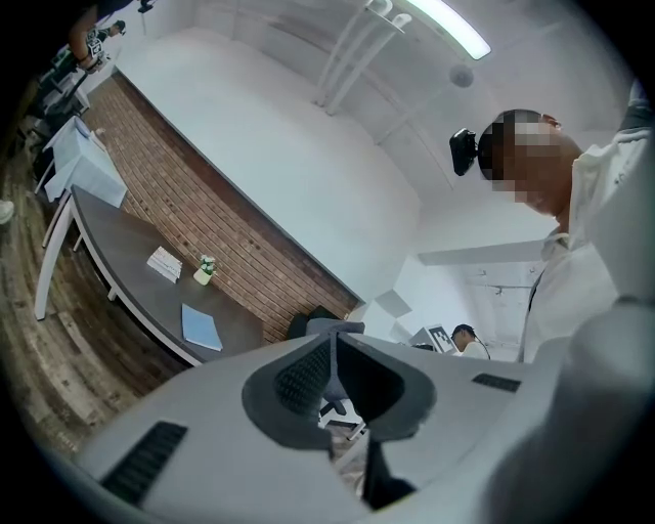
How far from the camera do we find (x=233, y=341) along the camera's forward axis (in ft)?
1.867

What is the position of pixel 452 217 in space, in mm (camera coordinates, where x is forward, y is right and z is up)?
(1394, 1339, 460)

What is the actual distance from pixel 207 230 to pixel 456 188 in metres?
2.774

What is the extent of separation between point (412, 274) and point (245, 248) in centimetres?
155.5

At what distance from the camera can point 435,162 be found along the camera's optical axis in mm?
1486

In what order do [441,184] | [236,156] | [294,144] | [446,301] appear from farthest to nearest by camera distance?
[446,301] > [441,184] > [294,144] > [236,156]

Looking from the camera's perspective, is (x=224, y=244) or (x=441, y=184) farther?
(x=441, y=184)

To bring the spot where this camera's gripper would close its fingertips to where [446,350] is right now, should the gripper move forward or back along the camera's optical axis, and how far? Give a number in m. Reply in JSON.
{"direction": "forward", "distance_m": 0.068}

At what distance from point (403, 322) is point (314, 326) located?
5.948ft

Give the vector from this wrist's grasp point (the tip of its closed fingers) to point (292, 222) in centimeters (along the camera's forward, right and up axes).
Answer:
(105.6, -30.4, 34.3)

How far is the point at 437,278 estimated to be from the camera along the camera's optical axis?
203.0 centimetres

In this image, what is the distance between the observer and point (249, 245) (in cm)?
114.3

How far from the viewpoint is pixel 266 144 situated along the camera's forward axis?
1.083 metres

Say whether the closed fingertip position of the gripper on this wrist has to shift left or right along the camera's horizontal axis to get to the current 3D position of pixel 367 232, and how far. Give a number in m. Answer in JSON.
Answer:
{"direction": "right", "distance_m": 0.364}

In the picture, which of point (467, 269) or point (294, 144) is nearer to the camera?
point (294, 144)

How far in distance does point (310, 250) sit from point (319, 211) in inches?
13.58

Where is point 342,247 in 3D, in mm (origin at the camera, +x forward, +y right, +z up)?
(1348, 107, 110)

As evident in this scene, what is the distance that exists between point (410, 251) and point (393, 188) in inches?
32.38

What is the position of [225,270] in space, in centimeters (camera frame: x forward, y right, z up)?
(105.2, -80.3, -8.6)

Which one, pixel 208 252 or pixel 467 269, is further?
pixel 467 269

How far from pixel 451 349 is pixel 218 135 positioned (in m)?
1.771

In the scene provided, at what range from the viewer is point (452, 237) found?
1253 mm

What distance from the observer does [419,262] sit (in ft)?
4.926

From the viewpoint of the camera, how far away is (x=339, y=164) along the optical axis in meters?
1.389

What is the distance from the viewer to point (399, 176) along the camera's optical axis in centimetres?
180.7

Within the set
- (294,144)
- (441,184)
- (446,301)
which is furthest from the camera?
(446,301)

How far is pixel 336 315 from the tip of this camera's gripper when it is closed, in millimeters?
1433
